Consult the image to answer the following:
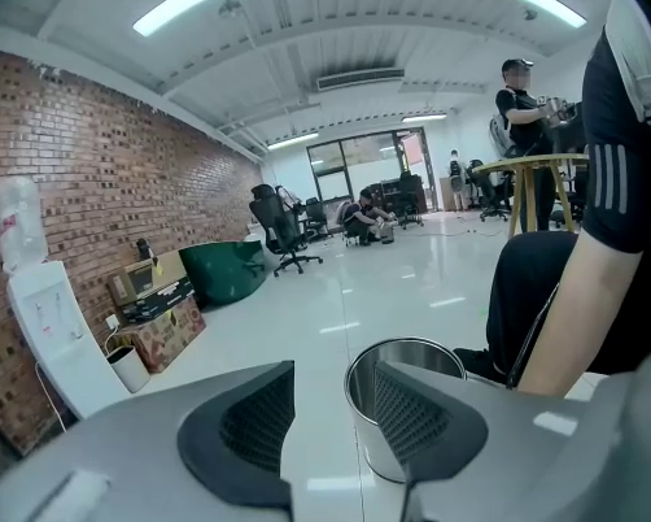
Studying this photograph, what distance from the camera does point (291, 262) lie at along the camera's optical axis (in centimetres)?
261.1

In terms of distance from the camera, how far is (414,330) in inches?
34.61

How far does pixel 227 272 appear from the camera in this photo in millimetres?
1853

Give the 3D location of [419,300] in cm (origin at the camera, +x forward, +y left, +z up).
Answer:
(112.6, -58.2, -24.3)

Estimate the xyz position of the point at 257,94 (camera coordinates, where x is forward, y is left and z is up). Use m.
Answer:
(2.424, 1.049, 2.555)

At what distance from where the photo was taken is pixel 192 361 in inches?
40.32

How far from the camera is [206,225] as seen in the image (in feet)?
8.004

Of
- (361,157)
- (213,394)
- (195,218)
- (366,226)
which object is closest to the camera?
(213,394)

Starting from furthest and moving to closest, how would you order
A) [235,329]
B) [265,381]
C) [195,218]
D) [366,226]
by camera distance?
[366,226]
[195,218]
[235,329]
[265,381]

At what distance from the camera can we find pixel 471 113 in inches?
134.39

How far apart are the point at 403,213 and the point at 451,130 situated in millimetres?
2934

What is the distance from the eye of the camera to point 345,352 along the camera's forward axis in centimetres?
86.3

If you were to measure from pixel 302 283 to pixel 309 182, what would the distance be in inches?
141.33

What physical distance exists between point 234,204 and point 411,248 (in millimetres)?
3007

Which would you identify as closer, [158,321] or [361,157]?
[158,321]

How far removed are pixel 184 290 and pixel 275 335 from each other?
0.896 m

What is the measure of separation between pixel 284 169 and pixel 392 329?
484.1 cm

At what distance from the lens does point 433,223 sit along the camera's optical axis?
3.410 m

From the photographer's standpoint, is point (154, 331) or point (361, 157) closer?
point (154, 331)

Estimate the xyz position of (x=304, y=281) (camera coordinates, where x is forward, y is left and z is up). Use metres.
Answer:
(2.051, 0.226, -0.211)

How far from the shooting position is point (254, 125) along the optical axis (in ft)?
10.339

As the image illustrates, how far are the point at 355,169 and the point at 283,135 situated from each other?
75.99 inches

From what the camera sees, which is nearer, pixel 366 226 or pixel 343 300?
pixel 343 300
